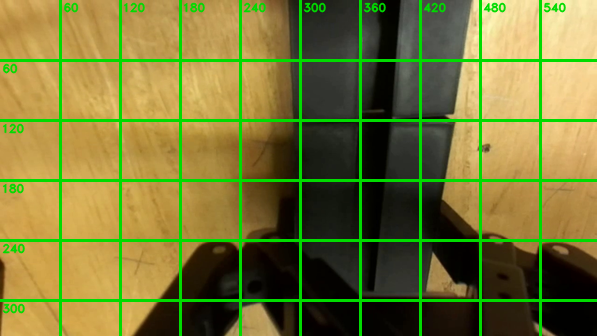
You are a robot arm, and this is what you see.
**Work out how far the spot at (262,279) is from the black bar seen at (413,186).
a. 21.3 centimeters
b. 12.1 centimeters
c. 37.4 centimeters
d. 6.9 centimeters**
d

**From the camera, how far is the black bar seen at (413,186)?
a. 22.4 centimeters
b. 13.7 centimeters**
b

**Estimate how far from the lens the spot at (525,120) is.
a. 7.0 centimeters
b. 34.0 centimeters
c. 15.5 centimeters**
c

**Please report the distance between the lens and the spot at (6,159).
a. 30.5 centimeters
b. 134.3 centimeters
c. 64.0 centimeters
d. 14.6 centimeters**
d

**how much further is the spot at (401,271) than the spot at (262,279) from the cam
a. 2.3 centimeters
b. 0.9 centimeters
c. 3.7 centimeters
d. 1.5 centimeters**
c

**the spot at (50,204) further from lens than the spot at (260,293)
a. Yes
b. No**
a

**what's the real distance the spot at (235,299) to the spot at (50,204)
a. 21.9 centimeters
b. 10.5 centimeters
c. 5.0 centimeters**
b

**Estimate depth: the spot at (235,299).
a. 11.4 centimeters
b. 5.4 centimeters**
a

